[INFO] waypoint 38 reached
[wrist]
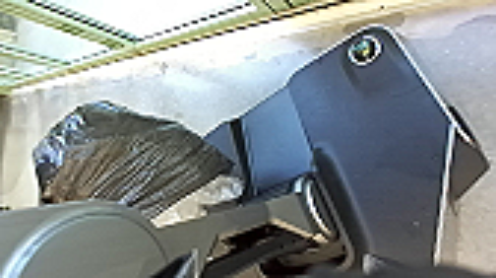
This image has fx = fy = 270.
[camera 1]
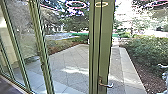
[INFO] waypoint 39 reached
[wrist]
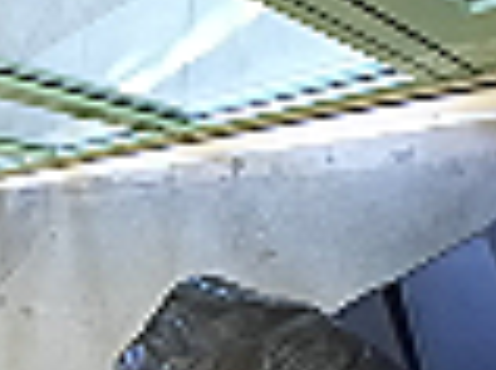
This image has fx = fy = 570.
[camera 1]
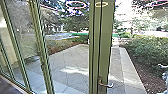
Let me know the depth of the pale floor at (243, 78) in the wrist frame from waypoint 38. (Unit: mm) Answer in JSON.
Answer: {"answer_mm": 1008}
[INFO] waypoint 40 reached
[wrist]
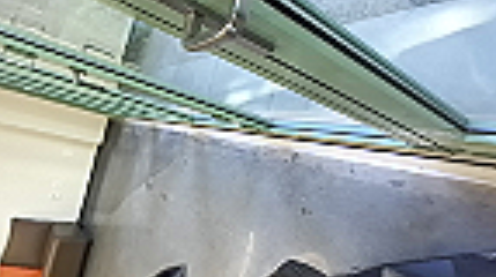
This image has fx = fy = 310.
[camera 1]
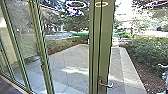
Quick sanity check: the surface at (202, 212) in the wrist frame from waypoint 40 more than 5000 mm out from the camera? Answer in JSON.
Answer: {"answer": false}
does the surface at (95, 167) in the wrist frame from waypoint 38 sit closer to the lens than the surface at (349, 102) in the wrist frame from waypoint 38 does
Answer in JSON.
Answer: {"answer": true}
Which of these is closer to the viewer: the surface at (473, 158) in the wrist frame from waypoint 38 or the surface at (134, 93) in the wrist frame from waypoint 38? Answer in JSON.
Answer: {"answer": "surface at (473, 158) in the wrist frame from waypoint 38"}
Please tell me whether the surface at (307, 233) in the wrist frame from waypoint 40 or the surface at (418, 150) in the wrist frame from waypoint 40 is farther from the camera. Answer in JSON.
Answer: {"answer": "surface at (307, 233) in the wrist frame from waypoint 40"}
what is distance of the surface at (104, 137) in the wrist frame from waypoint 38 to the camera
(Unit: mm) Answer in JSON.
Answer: {"answer_mm": 436}
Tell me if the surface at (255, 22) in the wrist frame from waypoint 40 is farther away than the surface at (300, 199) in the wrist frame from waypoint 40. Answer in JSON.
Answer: {"answer": false}
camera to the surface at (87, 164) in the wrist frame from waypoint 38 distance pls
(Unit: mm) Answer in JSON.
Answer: {"answer_mm": 428}
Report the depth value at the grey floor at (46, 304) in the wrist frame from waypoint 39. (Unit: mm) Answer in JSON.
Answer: {"answer_mm": 2412}
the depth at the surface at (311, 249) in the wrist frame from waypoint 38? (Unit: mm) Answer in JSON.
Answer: {"answer_mm": 478}
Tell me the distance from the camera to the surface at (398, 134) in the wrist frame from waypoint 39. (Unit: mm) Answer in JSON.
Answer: {"answer_mm": 1205}
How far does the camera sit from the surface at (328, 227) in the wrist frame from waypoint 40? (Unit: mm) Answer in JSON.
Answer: {"answer_mm": 1448}
